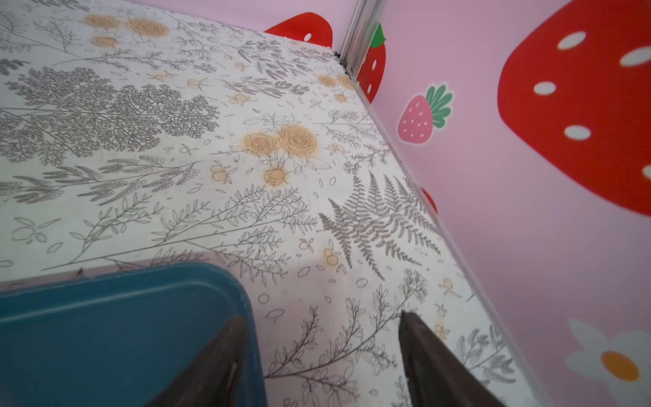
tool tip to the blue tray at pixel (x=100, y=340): 10.6 cm
